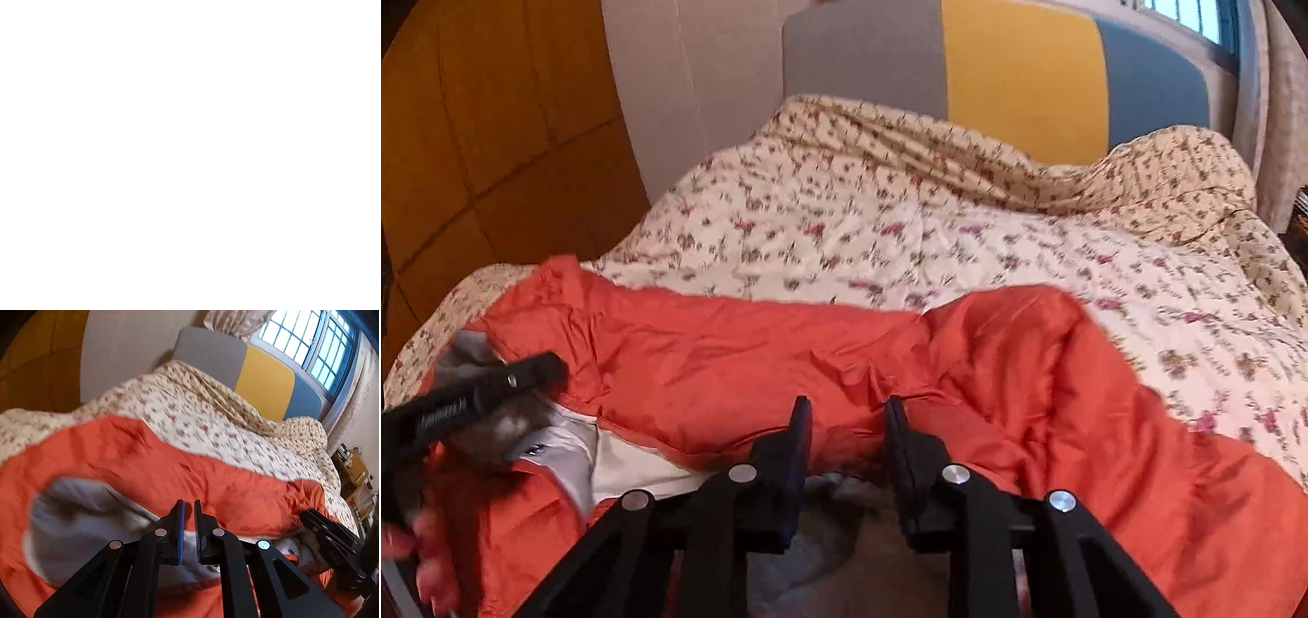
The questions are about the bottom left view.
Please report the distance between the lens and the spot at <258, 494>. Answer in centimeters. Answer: 16.2 centimeters
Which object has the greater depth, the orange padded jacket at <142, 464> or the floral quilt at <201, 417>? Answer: The floral quilt
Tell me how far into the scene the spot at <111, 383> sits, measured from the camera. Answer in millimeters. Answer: 1010 millimeters
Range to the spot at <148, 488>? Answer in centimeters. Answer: 11.8 centimeters
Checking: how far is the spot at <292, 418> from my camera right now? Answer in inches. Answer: 29.2 inches
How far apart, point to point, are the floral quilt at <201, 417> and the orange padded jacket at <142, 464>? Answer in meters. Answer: 0.397 meters
